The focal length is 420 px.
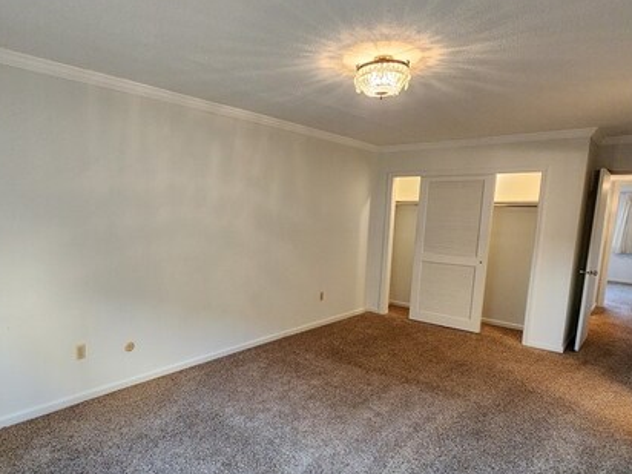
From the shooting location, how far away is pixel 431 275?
5499mm

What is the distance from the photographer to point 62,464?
2.10 m

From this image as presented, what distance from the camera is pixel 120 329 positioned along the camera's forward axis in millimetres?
3054

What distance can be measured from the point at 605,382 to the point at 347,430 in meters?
2.53

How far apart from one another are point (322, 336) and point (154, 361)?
6.55 feet

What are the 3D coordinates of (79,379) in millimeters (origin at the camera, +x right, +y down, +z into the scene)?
(-1727, 1040, 2818)

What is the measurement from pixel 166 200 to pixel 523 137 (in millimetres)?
3742

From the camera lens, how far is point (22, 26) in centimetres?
213

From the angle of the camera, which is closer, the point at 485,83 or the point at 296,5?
the point at 296,5

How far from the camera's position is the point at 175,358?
348 cm

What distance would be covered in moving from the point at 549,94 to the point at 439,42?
1374 mm

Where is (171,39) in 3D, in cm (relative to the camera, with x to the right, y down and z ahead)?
(-79, -105, 230)

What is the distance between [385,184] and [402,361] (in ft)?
8.36

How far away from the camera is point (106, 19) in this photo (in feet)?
6.78

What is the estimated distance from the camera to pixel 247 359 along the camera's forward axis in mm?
3861

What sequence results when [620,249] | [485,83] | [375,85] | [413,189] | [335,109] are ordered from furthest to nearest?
[620,249], [413,189], [335,109], [485,83], [375,85]

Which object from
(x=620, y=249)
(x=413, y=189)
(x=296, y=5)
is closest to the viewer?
(x=296, y=5)

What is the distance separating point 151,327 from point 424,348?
278 centimetres

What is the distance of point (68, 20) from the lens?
2076mm

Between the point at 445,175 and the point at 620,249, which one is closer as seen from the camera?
the point at 445,175

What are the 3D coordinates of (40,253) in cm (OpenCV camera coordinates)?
(-181, 11, 260)

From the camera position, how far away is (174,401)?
2925 millimetres

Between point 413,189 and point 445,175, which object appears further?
point 413,189
